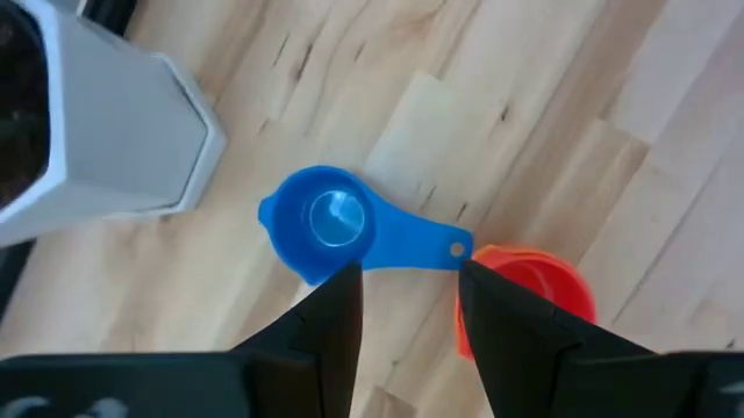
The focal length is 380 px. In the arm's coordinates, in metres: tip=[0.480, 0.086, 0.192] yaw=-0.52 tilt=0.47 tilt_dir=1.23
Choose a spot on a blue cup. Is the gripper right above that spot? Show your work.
Blue cup: pixel (334, 226)
Spot straight below the gripper: (410, 265)
Offset right in the image ≈ -0.058 m
Offset up in the image ≈ 0.028 m
Image right, in the arm's axes = (cos(yaw), sin(yaw)) = (cos(-0.52), sin(-0.52)) = (0.868, -0.497)
Image up, in the arm's axes = (-sin(yaw), cos(yaw)) = (0.497, 0.868)
Move = offset right × image right + offset up × image up = -0.058 × (0.868, -0.497) + 0.028 × (0.497, 0.868) = (-0.036, 0.053) m
New position = tip + move = (0.480, 0.086) + (-0.036, 0.053) = (0.444, 0.139) m
Distance to move = √((-0.036)² + 0.053²) = 0.064 m
Lined up (within 0.02 m)? 0.064 ≥ 0.02, so no
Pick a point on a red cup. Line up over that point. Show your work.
Red cup: pixel (530, 267)
Spot straight below the gripper: (410, 265)
Offset right in the image ≈ 0.077 m
Offset up in the image ≈ -0.002 m
Image right, in the arm's axes = (cos(yaw), sin(yaw)) = (cos(-0.52), sin(-0.52)) = (0.868, -0.497)
Image up, in the arm's axes = (-sin(yaw), cos(yaw)) = (0.497, 0.868)
Move = offset right × image right + offset up × image up = 0.077 × (0.868, -0.497) + (-0.002) × (0.497, 0.868) = (0.066, -0.040) m
New position = tip + move = (0.480, 0.086) + (0.066, -0.040) = (0.546, 0.046) m
Distance to move = √(0.066² + (-0.040)²) = 0.077 m
Lined up before moving (within 0.02 m)? 0.077 ≥ 0.02, so no
